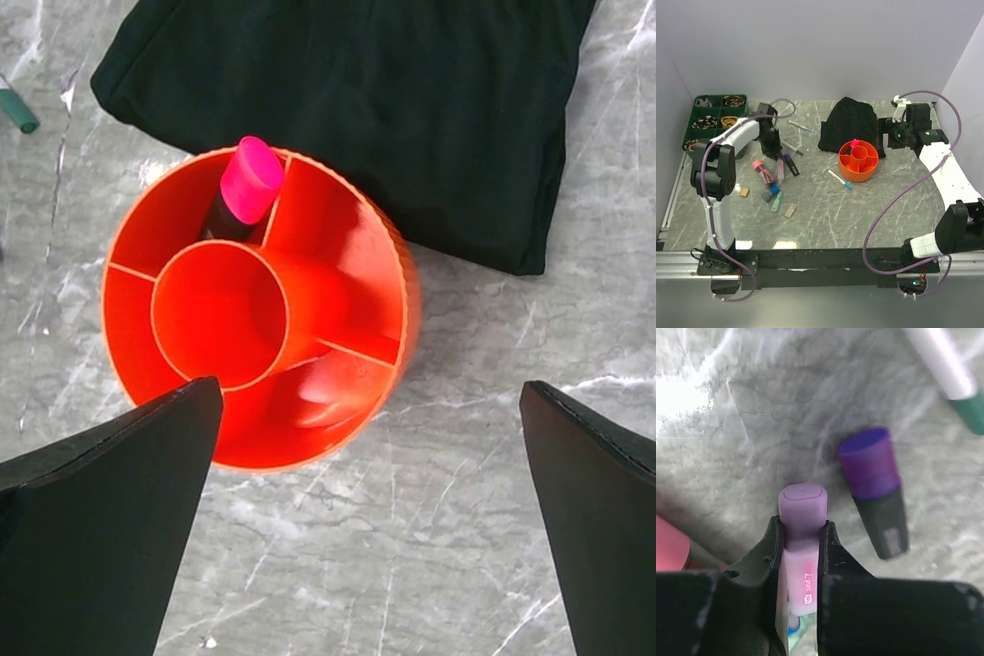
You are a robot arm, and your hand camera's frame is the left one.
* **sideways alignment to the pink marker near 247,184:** 54 millimeters to the left
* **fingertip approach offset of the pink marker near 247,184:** 108 millimeters
